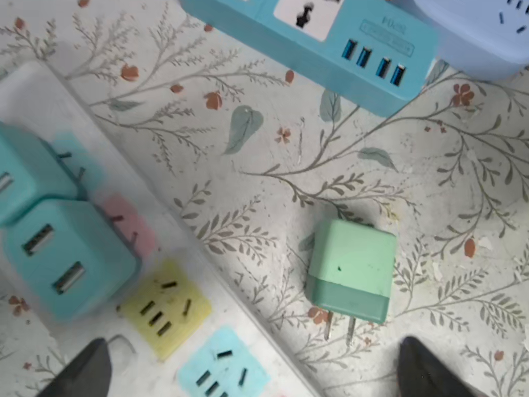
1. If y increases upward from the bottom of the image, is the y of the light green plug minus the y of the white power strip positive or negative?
negative
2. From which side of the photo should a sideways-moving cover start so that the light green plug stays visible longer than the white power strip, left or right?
left
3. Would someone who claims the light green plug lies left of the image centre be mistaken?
yes
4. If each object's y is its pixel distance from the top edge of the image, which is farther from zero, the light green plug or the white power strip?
the light green plug
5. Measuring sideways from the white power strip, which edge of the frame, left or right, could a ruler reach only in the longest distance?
right
